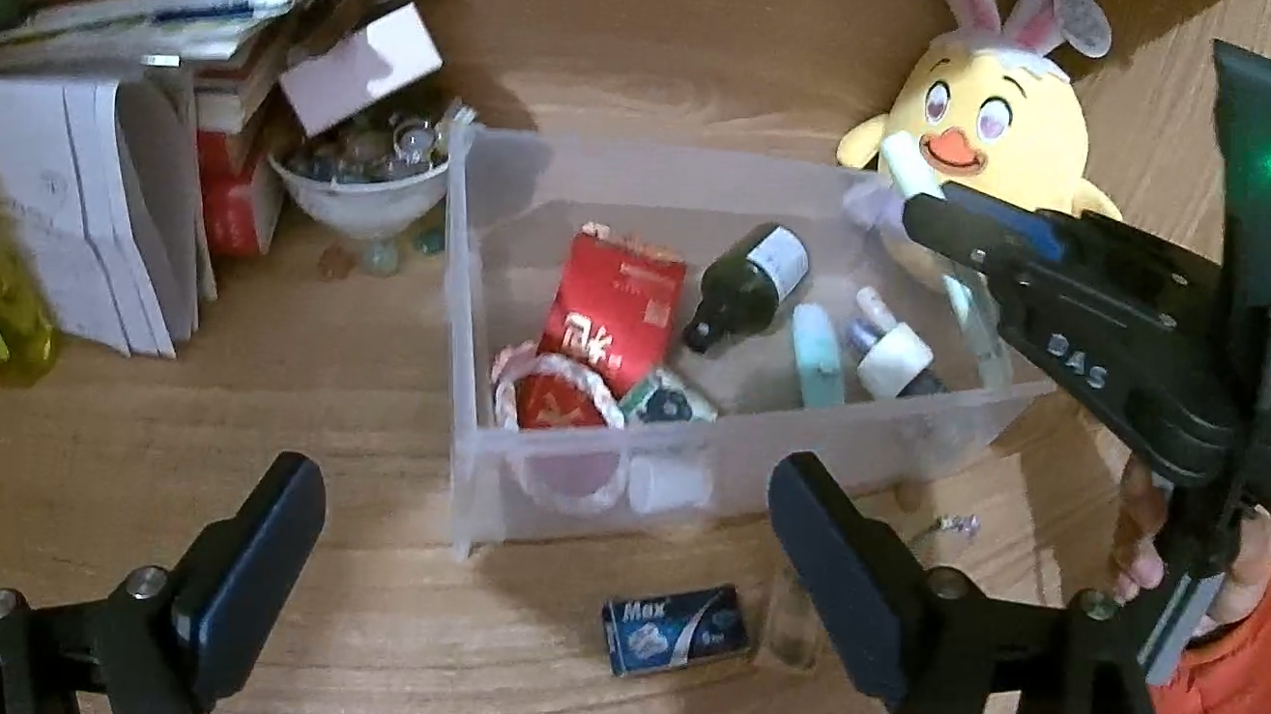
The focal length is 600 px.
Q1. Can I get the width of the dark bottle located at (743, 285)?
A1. The true width of the dark bottle located at (743, 285) is 0.040 m.

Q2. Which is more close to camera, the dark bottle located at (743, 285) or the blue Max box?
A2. From the camera's viewpoint, the closer of the dark bottle located at (743, 285) and the blue Max box is the blue Max box.

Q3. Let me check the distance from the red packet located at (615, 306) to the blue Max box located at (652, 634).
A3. From the red packet located at (615, 306) to the blue Max box located at (652, 634) it is 0.141 m.

